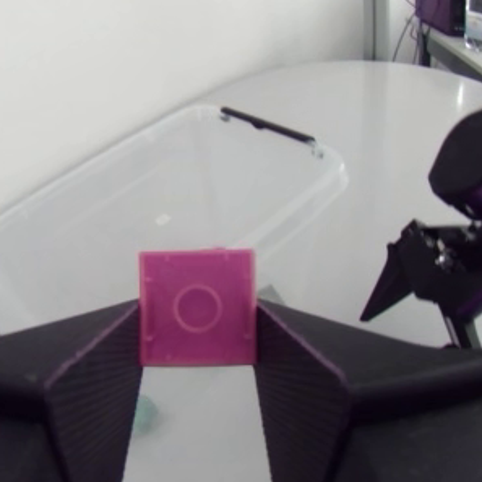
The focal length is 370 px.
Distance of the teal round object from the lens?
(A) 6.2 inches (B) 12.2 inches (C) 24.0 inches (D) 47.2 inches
(B) 12.2 inches
